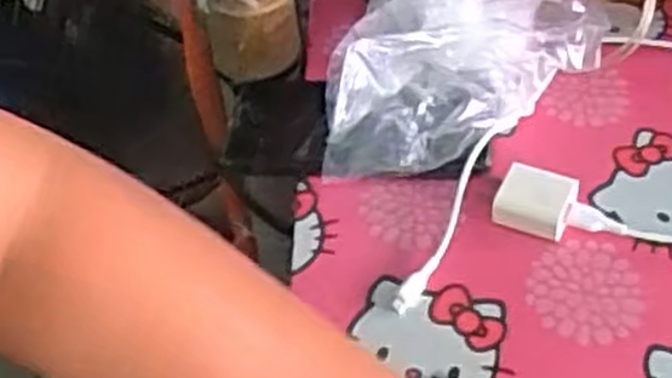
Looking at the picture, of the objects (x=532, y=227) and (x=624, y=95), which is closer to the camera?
(x=532, y=227)

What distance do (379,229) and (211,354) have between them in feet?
0.70

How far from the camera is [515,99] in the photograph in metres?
0.58

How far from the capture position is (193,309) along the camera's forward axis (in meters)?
0.34

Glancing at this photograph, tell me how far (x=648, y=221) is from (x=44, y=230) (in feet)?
1.09

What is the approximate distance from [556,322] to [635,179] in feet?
0.38

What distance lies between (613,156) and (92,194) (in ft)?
1.08

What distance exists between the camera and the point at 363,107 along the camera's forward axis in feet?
1.76

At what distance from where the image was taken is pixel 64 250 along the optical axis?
33.4 centimetres

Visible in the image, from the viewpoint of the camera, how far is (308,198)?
56.4cm

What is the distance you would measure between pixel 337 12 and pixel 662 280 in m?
0.32

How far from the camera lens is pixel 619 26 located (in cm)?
63.6

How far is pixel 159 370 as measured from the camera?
35.0 centimetres

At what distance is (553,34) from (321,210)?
0.570 feet

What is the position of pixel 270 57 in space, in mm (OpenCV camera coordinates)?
(-41, -85, 614)

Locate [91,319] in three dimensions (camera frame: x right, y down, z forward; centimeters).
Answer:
(-8.2, 4.4, 34.4)

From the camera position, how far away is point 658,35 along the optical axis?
637 mm

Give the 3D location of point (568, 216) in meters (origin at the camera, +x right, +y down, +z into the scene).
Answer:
(0.131, 0.016, 0.519)

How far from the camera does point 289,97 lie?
0.65 meters
